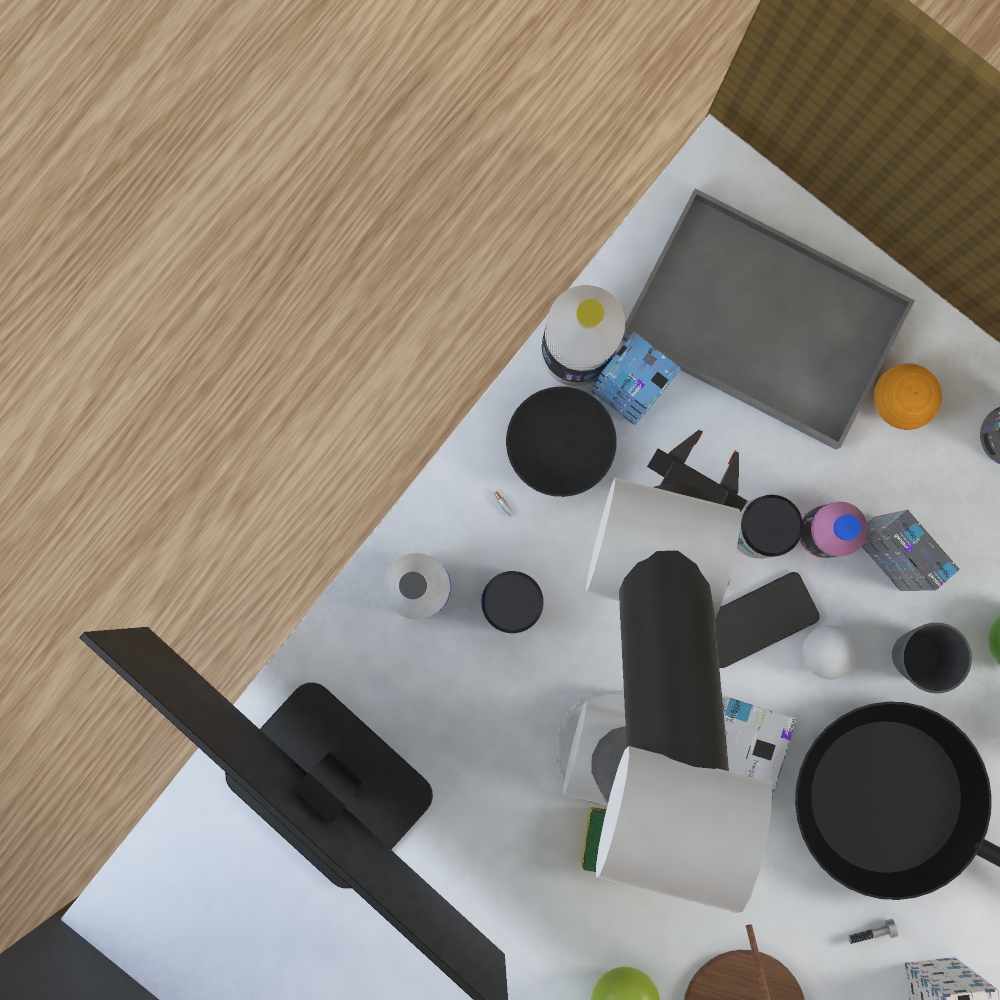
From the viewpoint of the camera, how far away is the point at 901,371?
2.260 metres

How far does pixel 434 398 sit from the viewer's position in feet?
10.477

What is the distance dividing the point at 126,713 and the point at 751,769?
129.7 centimetres

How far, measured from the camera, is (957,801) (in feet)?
7.520

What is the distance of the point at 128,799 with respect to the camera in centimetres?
315.1

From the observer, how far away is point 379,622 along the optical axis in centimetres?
230.0

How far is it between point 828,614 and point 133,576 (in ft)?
4.432

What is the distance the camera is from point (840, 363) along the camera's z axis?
232.1 cm

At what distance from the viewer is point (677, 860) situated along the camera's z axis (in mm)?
1450

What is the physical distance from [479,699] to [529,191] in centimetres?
121.0

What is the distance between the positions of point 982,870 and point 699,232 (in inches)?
34.20

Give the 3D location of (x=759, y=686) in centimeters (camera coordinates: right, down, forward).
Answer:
(32.3, 23.2, 230.1)

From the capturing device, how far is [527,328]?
3202 millimetres

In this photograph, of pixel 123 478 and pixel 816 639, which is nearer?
pixel 816 639

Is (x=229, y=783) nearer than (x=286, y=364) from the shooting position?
Yes

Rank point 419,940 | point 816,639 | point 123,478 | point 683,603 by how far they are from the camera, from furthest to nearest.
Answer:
point 123,478 > point 816,639 > point 419,940 > point 683,603

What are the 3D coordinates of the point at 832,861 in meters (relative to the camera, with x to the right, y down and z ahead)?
(0.407, 0.443, 2.266)
